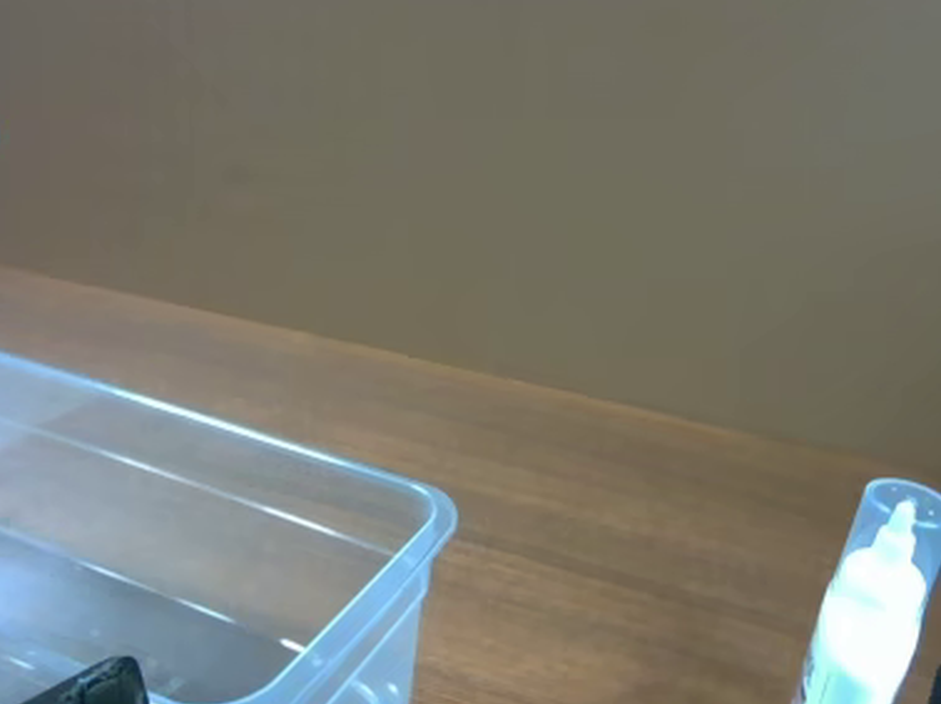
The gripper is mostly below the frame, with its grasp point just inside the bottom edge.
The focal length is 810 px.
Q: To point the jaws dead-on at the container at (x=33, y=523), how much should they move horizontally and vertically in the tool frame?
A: left: 26.3 centimetres / down: 14.7 centimetres
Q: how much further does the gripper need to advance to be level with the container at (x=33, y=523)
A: ~26.3 centimetres
